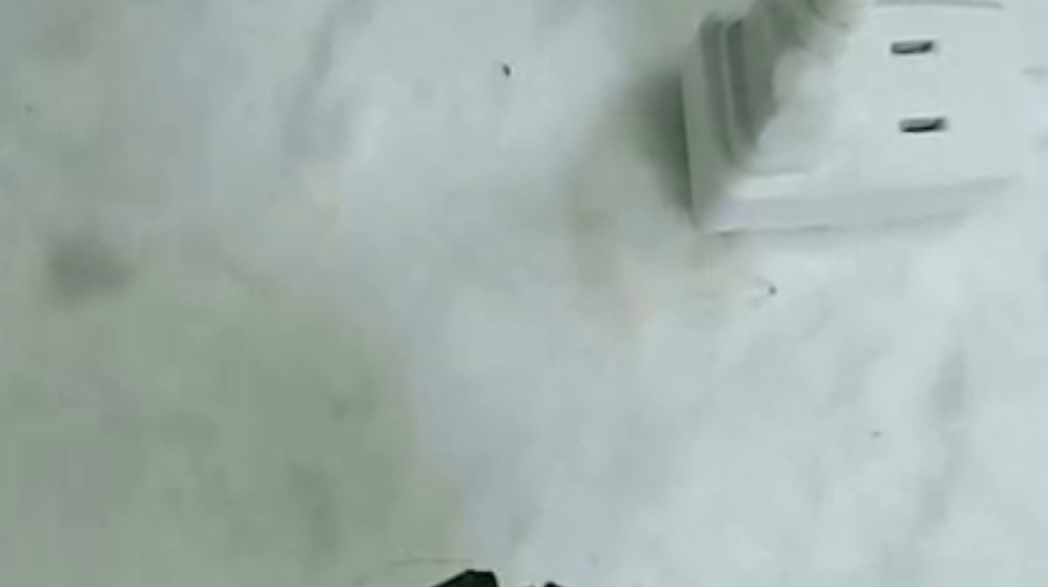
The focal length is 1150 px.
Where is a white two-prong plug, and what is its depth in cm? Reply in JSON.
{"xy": [797, 80], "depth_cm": 15.2}
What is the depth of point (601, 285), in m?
0.181
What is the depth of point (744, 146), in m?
0.167
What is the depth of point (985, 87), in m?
0.175
